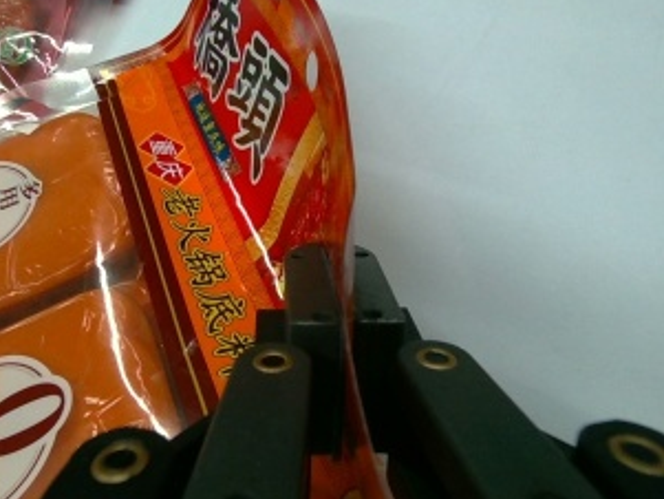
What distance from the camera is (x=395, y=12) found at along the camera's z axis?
0.614 feet

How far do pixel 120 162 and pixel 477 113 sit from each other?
10.8 cm

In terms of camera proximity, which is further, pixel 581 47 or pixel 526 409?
pixel 581 47

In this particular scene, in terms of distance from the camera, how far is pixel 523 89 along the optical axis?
0.157 metres

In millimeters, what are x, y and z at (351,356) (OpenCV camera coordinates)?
(3, 17, 75)

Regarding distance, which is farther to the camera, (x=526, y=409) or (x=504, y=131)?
(x=504, y=131)

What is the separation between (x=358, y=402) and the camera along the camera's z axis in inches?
2.77

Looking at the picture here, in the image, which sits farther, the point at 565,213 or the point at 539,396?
the point at 565,213

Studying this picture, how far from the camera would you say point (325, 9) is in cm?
19.3

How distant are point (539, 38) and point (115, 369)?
167 mm

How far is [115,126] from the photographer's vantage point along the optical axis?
13.7cm

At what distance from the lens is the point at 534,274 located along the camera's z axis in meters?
0.122

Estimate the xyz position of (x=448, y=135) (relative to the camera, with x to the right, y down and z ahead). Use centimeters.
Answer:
(3.5, -3.5, 15.0)

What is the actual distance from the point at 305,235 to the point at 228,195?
23 mm

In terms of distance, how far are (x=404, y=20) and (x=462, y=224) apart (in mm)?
95

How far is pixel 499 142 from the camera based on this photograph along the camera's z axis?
14.6 centimetres

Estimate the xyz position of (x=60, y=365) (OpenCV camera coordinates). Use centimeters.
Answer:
(-5.8, 2.5, 9.8)

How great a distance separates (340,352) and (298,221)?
0.038m

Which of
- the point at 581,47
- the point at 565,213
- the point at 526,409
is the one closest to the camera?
the point at 526,409

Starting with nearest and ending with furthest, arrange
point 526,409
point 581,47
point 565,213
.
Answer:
1. point 526,409
2. point 565,213
3. point 581,47

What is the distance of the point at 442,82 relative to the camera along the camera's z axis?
16.3 cm

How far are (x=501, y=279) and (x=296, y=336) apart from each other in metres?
0.068

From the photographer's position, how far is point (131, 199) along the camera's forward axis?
0.122 m
